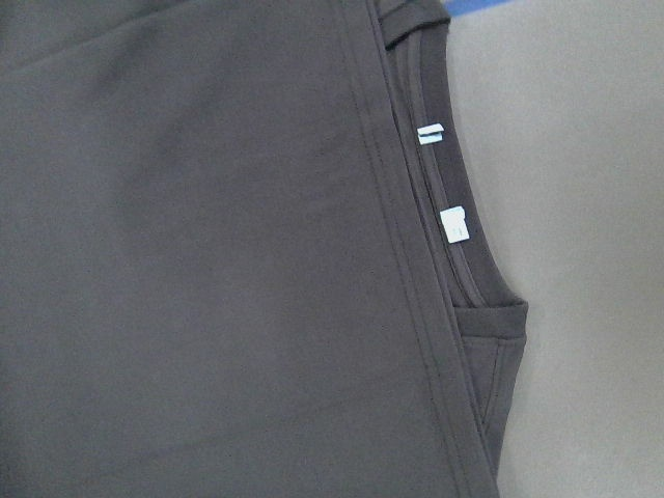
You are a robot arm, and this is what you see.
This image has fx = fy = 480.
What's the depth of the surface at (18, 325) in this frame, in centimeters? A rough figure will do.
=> 33 centimeters
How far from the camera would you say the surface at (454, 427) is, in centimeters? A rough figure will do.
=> 28 centimeters
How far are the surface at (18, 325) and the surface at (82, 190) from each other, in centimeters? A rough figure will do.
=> 11 centimeters
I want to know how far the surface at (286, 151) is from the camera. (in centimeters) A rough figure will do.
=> 29 centimeters
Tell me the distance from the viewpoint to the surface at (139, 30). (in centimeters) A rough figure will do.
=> 31 centimeters
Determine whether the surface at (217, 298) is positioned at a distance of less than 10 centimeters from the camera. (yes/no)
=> no
